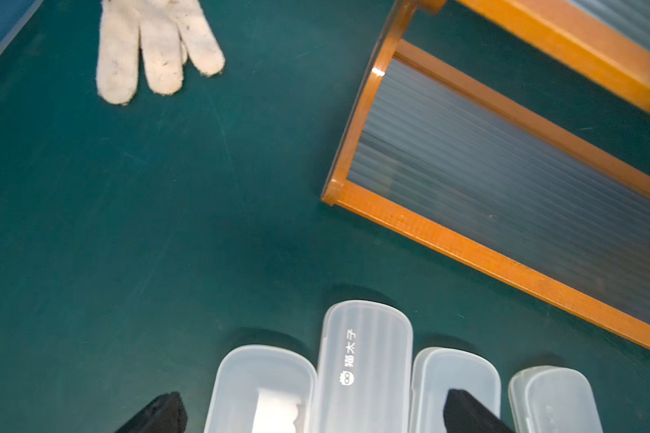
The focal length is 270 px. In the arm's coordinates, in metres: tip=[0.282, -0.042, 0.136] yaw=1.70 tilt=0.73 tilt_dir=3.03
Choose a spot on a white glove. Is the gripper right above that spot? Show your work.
White glove: at (153, 6)
Where the gripper would land: (281, 351)
Offset right in the image ≈ -0.122 m
Offset up in the image ≈ 0.273 m
Image right, in the arm's axes = (cos(yaw), sin(yaw)) = (cos(1.70), sin(1.70)) = (-0.129, 0.992)
Image up, in the arm's axes = (-sin(yaw), cos(yaw)) = (-0.992, -0.129)
Move = offset right * image right + offset up * image up = -0.122 * (-0.129, 0.992) + 0.273 * (-0.992, -0.129) = (-0.255, -0.156) m
New position = tip + move = (0.282, -0.042) + (-0.255, -0.156) = (0.027, -0.198) m
Distance to move = sqrt((-0.255)^2 + (-0.156)^2) = 0.299 m
Lined up (within 0.02 m)? 0.299 >= 0.02, so no
